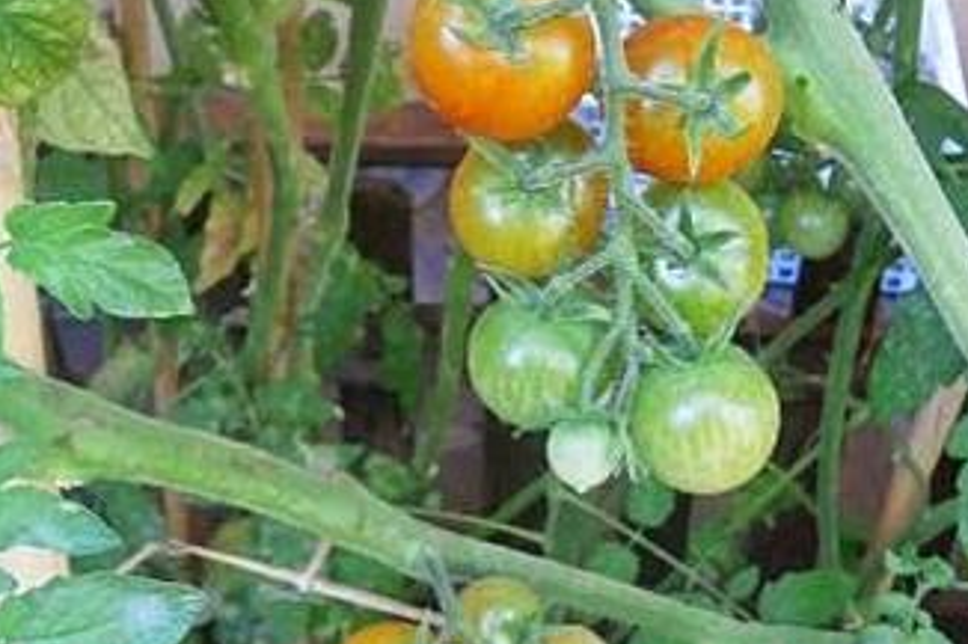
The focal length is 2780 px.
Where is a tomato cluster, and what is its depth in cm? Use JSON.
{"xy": [568, 232], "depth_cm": 47.3}
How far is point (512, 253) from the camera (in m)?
0.47
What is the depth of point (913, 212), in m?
0.45
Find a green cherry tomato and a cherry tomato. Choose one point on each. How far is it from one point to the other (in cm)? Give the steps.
Green cherry tomato: pixel (708, 253), depth ~ 46.9 cm
Cherry tomato: pixel (494, 63), depth ~ 45.3 cm
Gap across the image ~ 4.6 cm
Depth gap = 46.9 - 45.3 = 1.6 cm
Straight-line distance = sqrt(gap across the image**2 + depth gap**2) = sqrt(4.6**2 + 1.6**2) = 4.9 cm
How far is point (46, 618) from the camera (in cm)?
45.9
